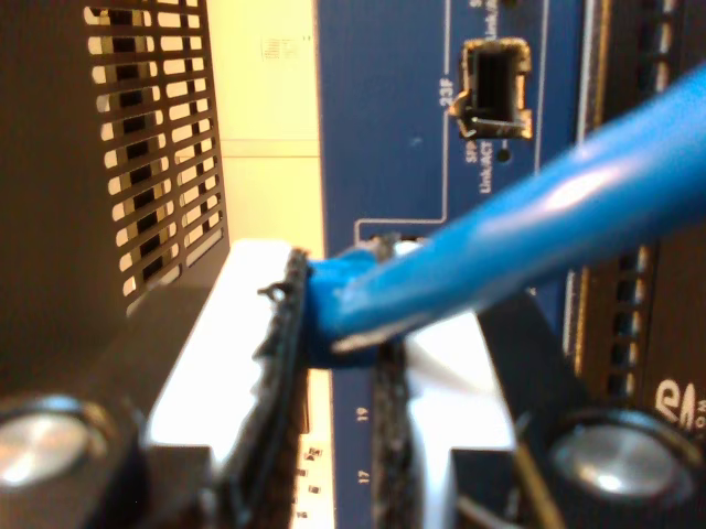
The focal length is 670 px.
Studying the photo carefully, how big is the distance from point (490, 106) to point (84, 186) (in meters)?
0.264

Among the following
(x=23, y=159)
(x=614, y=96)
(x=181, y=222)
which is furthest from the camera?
(x=181, y=222)

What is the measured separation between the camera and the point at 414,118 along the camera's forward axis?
0.371 feet

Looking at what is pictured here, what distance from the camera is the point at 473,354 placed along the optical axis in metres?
0.080

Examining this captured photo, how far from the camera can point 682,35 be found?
94 mm

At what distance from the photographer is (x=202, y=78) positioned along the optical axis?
1.568 feet

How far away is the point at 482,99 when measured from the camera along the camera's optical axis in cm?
11.1

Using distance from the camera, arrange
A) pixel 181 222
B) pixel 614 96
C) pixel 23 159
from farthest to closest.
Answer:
pixel 181 222 → pixel 23 159 → pixel 614 96

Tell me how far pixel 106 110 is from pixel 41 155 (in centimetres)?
6.2

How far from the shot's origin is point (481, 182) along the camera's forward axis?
0.115 meters

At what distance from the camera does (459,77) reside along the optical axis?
0.110 metres

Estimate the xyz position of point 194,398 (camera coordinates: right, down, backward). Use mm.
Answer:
(-17, 14, -71)

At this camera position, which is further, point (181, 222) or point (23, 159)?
point (181, 222)

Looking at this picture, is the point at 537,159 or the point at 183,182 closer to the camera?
the point at 537,159

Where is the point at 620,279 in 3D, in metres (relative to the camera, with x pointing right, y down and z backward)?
(0.042, 0.003, -0.108)

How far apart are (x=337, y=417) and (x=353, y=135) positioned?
5.6cm

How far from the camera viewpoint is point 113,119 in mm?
350

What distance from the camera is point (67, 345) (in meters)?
0.315

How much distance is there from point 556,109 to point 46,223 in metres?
0.252

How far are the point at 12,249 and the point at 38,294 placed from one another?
26 mm

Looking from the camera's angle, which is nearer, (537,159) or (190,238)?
(537,159)

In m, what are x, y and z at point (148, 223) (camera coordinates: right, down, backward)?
(-0.124, -0.023, -0.394)

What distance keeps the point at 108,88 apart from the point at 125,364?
0.997 feet
